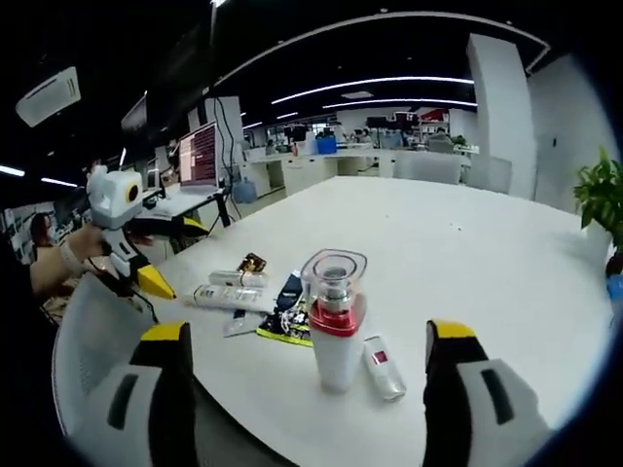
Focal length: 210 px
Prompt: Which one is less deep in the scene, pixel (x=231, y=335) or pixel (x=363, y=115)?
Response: pixel (x=231, y=335)

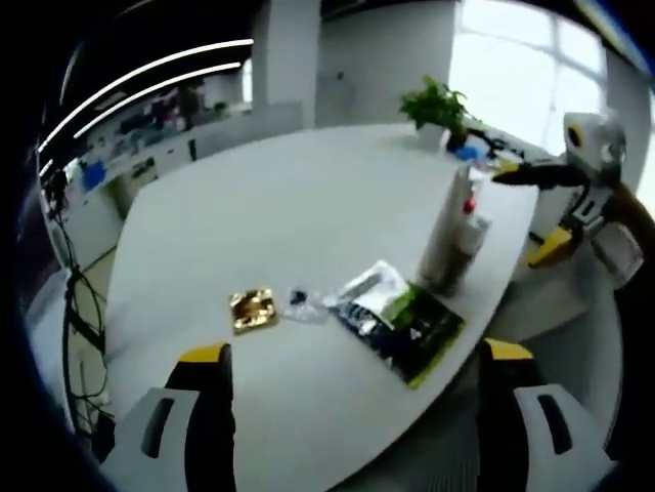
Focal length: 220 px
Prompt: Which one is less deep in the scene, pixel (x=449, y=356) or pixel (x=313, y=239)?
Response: pixel (x=449, y=356)

